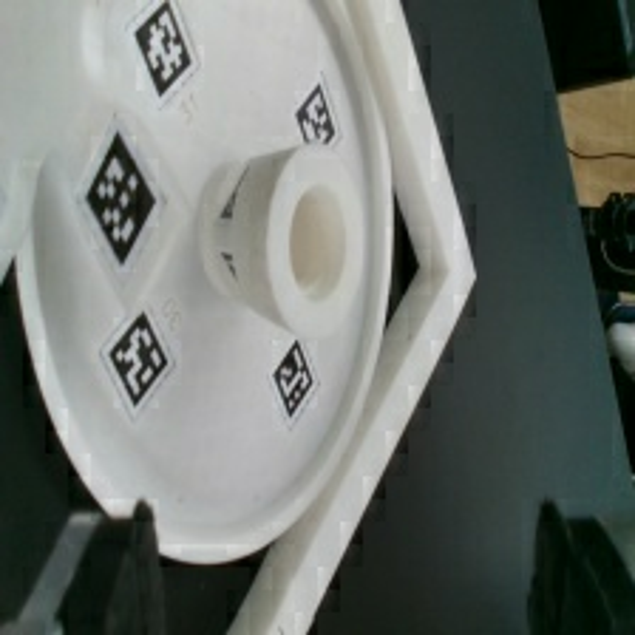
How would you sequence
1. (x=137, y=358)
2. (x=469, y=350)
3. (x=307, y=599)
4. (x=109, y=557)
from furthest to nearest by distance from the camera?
(x=469, y=350)
(x=307, y=599)
(x=137, y=358)
(x=109, y=557)

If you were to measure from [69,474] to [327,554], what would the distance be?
5.47 inches

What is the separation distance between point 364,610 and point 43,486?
0.677ft

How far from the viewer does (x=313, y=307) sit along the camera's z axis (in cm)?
17.0

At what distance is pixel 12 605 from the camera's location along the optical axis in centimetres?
20.9

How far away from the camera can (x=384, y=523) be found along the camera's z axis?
1.060 feet

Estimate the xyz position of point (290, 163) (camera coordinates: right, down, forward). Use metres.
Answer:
(-0.011, -0.030, 0.162)

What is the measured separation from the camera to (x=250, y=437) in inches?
10.31

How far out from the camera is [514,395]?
1.277 feet

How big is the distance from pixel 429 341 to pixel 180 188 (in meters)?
0.17

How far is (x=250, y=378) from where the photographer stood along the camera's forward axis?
26.0cm

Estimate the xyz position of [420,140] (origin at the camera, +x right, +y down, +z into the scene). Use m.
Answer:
(0.063, -0.061, 0.284)

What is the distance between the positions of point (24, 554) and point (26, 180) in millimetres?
102

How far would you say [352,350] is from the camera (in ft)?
0.96

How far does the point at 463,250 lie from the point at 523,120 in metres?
0.12

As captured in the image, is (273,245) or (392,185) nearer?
(273,245)

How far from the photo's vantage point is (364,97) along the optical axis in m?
0.28

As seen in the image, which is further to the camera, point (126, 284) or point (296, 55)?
point (296, 55)

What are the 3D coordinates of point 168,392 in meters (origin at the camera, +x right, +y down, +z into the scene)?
(-0.081, 0.024, 0.237)

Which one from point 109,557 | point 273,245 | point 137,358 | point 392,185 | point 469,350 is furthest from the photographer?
point 469,350

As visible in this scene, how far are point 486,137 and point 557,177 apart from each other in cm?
9.4

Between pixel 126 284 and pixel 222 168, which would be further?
pixel 222 168

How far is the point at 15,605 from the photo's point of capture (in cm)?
21.0
